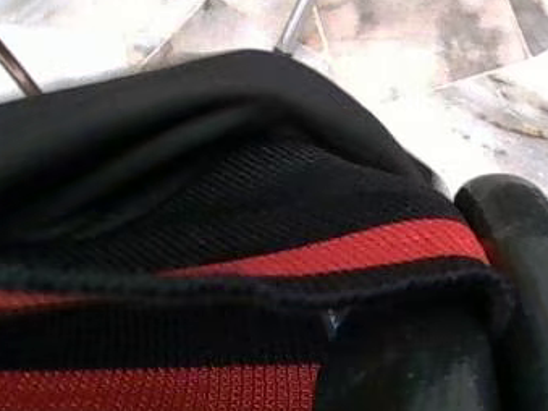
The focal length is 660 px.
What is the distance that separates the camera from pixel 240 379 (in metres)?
0.086

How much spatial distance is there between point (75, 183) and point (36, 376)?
0.087ft

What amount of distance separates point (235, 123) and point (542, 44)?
3.654 ft

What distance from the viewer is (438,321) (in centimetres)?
5.9

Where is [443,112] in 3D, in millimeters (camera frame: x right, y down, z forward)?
(268, -146, 1008)

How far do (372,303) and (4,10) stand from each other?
3.889 ft

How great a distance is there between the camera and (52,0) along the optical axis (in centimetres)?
112.6

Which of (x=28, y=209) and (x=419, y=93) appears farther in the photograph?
(x=419, y=93)

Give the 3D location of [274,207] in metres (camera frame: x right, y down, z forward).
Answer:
(0.000, 0.000, 0.086)

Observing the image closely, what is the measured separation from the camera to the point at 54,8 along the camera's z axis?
3.662 ft

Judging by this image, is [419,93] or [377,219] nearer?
[377,219]

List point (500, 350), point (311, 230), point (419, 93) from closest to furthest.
point (500, 350) < point (311, 230) < point (419, 93)

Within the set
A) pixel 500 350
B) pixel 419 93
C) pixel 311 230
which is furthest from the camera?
pixel 419 93

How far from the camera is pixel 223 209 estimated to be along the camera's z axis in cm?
8.9

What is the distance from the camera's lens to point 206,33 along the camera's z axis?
108.8 centimetres

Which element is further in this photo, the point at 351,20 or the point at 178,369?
the point at 351,20

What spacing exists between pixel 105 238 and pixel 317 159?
0.030 m

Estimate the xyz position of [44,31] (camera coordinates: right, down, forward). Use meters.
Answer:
(-0.358, -0.273, 1.093)

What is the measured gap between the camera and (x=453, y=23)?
1.098 metres

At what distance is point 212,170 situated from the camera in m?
0.091

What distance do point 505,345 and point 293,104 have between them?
46 mm

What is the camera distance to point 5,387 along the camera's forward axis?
91mm

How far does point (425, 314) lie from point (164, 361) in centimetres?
4.1
